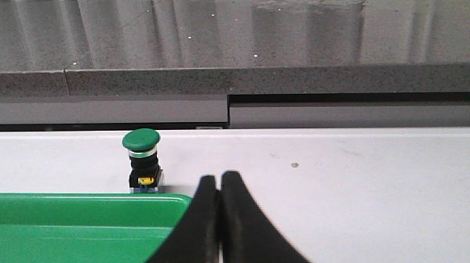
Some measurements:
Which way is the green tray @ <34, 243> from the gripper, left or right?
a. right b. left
b. left
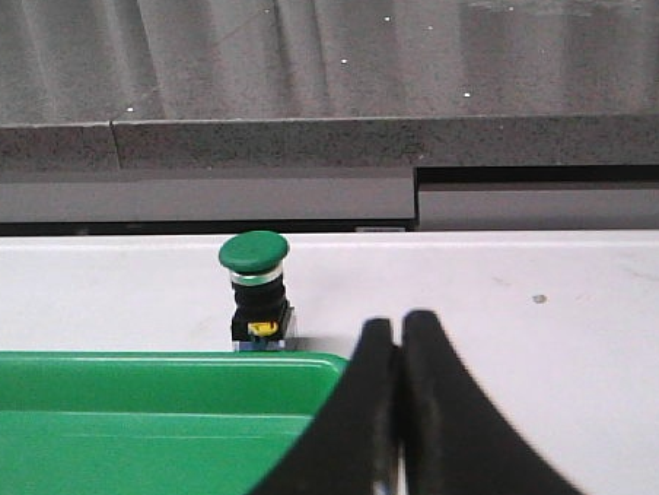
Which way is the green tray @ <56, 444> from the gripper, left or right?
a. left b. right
a. left
